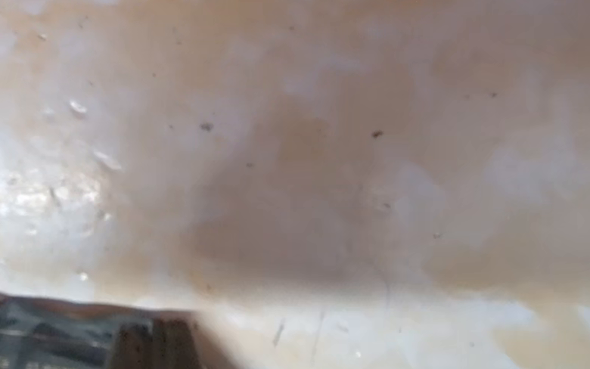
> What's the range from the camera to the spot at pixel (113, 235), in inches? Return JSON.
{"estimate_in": 4.5}
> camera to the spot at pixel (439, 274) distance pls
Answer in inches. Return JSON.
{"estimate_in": 5.1}
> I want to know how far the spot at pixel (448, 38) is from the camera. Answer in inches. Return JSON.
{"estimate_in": 4.3}
